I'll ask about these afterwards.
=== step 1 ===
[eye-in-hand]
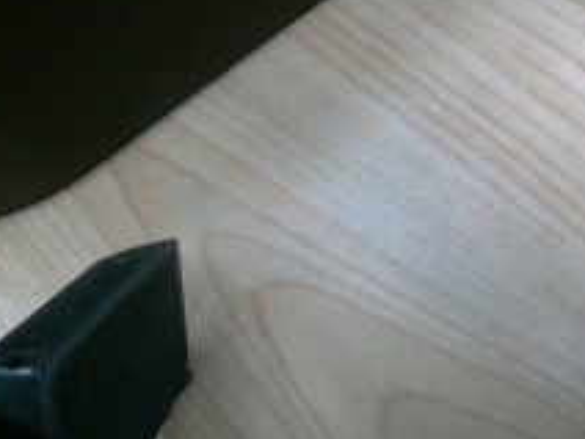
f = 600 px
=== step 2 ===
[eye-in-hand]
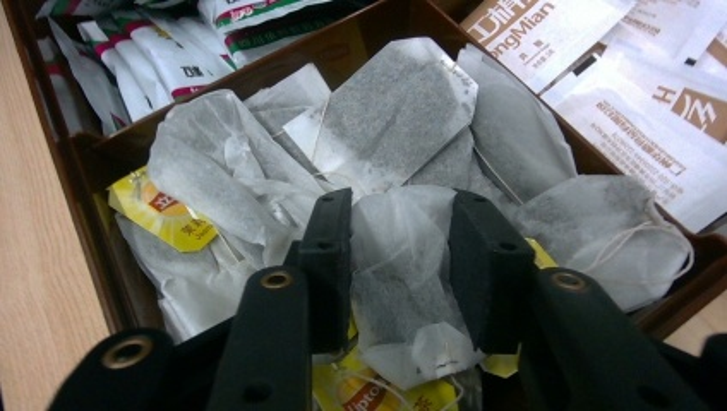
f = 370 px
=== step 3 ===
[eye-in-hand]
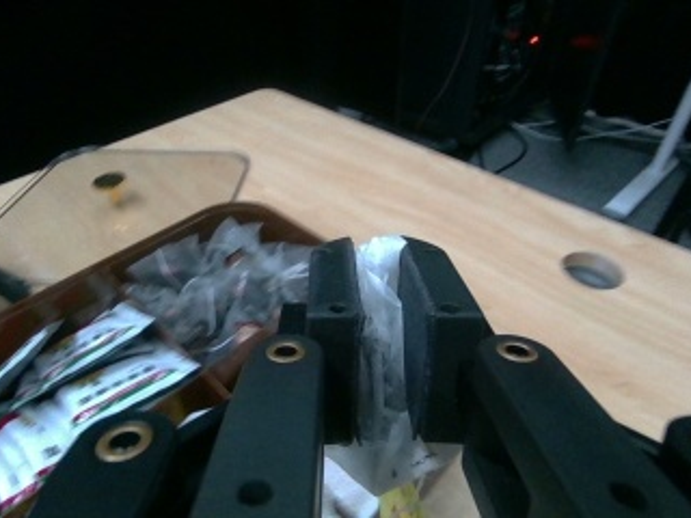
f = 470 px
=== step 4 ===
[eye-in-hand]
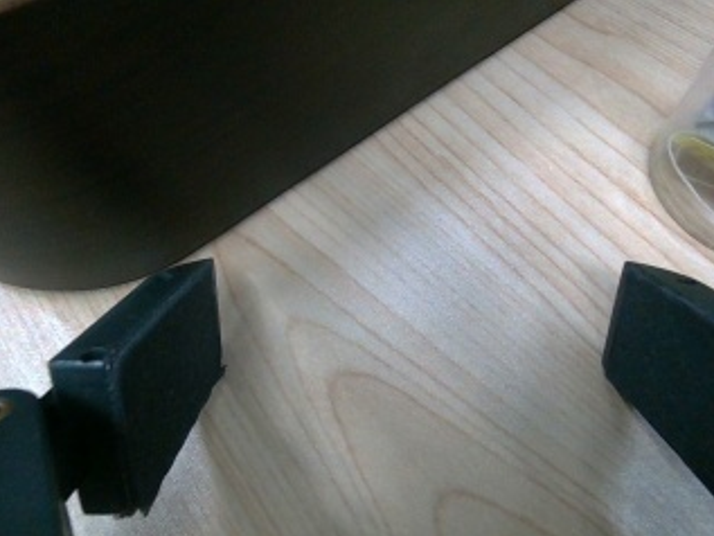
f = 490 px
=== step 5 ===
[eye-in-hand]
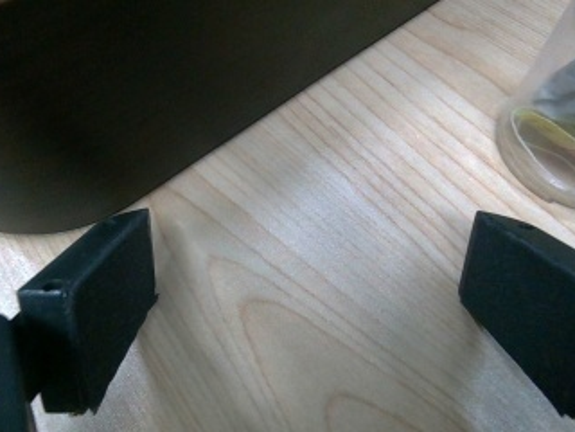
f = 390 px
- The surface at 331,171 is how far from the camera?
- The surface at 331,171 sits about 12 centimeters away.
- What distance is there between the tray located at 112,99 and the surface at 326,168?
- roughly 6 centimeters
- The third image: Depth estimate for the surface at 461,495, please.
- It's roughly 27 centimeters from the lens.
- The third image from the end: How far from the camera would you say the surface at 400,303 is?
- Its depth is about 10 centimeters.
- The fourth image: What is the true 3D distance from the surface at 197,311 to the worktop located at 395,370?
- About 4 centimeters apart.
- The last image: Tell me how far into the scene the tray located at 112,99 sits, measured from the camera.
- That's 8 centimeters.
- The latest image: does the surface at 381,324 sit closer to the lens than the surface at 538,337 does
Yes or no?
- no
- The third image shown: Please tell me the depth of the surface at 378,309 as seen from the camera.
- Approximately 10 centimeters.
